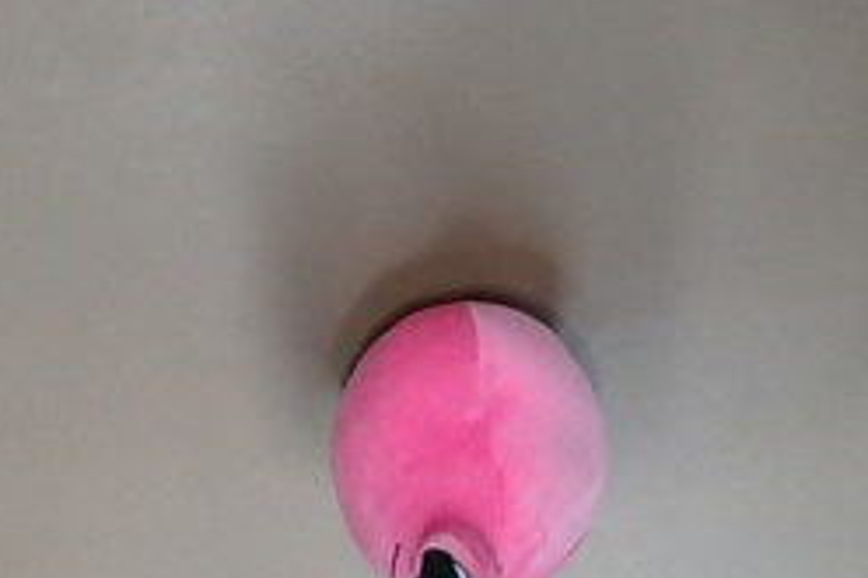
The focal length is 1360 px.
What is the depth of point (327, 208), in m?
0.692
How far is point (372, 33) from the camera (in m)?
0.608
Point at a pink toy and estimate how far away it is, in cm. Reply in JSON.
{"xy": [467, 443], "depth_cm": 68.5}
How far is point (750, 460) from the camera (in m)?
0.934
